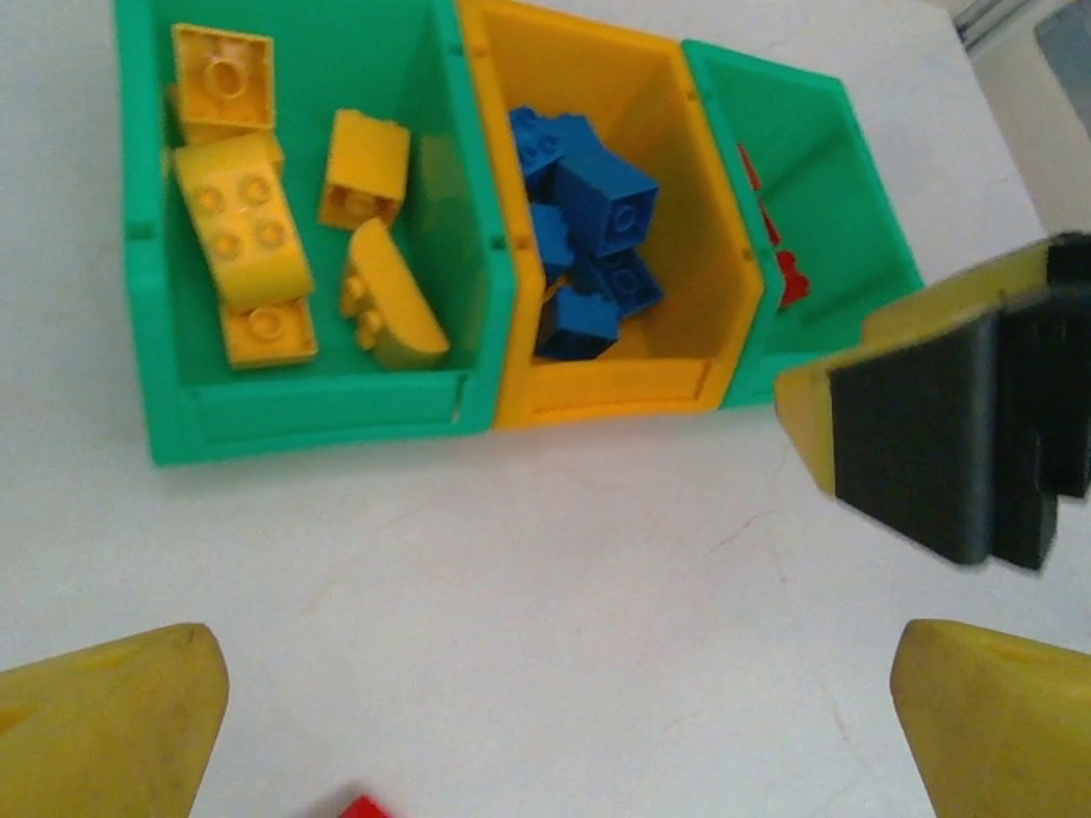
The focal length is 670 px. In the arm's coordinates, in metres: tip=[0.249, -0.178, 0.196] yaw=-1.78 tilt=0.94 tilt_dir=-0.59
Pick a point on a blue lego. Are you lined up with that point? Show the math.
Blue lego: pixel (604, 196)
Going straight down, the gripper lands at: (331, 679)
Error right in the image ≈ 0.083 m
Error up in the image ≈ 0.198 m
Image right, in the arm's axes = (cos(yaw), sin(yaw)) = (cos(-1.78), sin(-1.78)) = (-0.208, -0.978)
Image up, in the arm's axes = (-sin(yaw), cos(yaw)) = (0.978, -0.208)
Move = error right × image right + error up × image up = 0.083 × (-0.208, -0.978) + 0.198 × (0.978, -0.208) = (0.176, -0.122) m
Target = tip + move = (0.249, -0.178) + (0.176, -0.122) = (0.425, -0.300) m
Length of the move = √(0.176² + (-0.122)²) = 0.214 m
Lined up (within 0.02 m)? 0.214 ≥ 0.02, so no
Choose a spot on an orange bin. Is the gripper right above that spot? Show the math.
Orange bin: pixel (554, 63)
Going straight down, the gripper lands at: (331, 679)
Error right in the image ≈ 0.058 m
Error up in the image ≈ 0.269 m
Image right, in the arm's axes = (cos(yaw), sin(yaw)) = (cos(-1.78), sin(-1.78)) = (-0.208, -0.978)
Image up, in the arm's axes = (-sin(yaw), cos(yaw)) = (0.978, -0.208)
Move = error right × image right + error up × image up = 0.058 × (-0.208, -0.978) + 0.269 × (0.978, -0.208) = (0.251, -0.113) m
Target = tip + move = (0.249, -0.178) + (0.251, -0.113) = (0.500, -0.291) m
Length of the move = √(0.251² + (-0.113)²) = 0.275 m
Lined up (within 0.02 m)? 0.275 ≥ 0.02, so no
